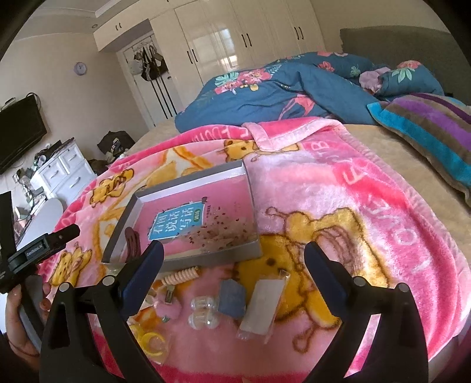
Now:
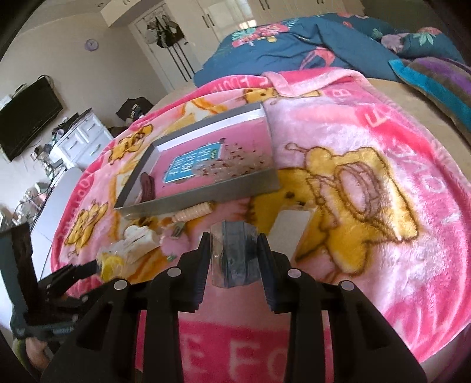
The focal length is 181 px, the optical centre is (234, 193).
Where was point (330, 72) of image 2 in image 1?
[309, 122]
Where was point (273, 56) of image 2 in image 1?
[254, 106]
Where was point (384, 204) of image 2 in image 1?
[356, 267]
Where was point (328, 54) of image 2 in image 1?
[308, 101]
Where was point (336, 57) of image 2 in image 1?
[315, 104]
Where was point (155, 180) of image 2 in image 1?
[140, 236]
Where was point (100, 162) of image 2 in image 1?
[81, 202]
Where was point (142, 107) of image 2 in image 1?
[123, 142]
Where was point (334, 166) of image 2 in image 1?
[312, 232]
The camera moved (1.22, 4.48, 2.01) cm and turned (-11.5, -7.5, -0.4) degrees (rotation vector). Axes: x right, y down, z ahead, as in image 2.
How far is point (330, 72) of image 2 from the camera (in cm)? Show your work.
In image 1: (309, 122)
Lens distortion: too large to triangulate
Estimated depth ≈ 35.1 cm
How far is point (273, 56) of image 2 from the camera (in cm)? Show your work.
In image 1: (254, 106)
Lens distortion: too large to triangulate
Estimated depth ≈ 44.3 cm
